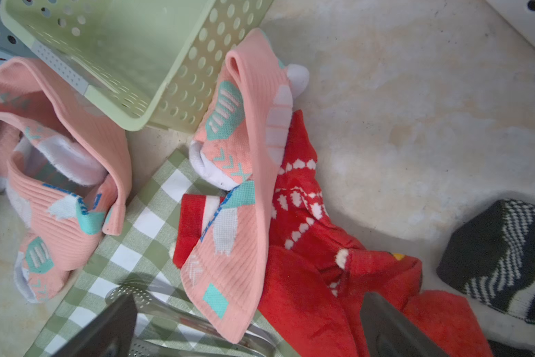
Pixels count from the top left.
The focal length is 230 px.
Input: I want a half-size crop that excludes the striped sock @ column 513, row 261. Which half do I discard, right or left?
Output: Right
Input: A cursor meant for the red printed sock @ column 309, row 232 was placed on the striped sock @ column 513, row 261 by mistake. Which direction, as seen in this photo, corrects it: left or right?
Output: Left
